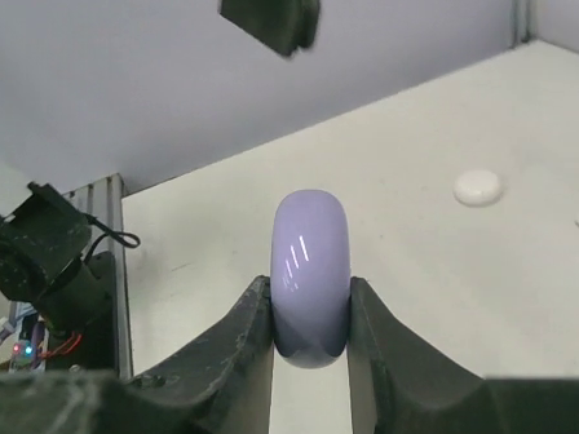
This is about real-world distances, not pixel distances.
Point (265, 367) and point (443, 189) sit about 484 millimetres from each other.
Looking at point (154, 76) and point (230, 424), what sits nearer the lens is point (230, 424).
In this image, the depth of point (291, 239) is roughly 129 millimetres.
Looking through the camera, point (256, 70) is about 775 millimetres away.
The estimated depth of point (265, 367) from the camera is 111 millimetres.
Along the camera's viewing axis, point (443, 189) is 556 millimetres out.
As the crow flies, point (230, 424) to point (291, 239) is 67 millimetres.
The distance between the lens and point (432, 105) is 715 millimetres.
